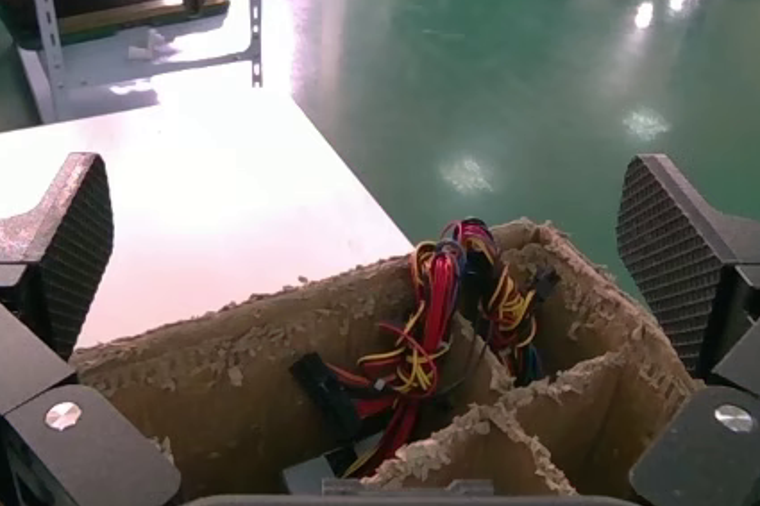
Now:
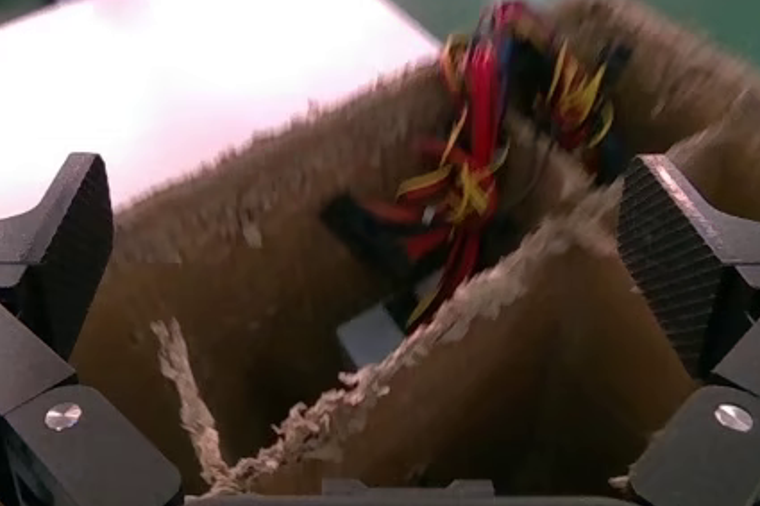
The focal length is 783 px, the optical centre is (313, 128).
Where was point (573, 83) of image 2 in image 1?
[510, 294]
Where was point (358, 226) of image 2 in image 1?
[321, 382]
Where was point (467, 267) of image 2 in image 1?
[402, 436]
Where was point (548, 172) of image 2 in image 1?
[481, 365]
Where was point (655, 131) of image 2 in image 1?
[569, 344]
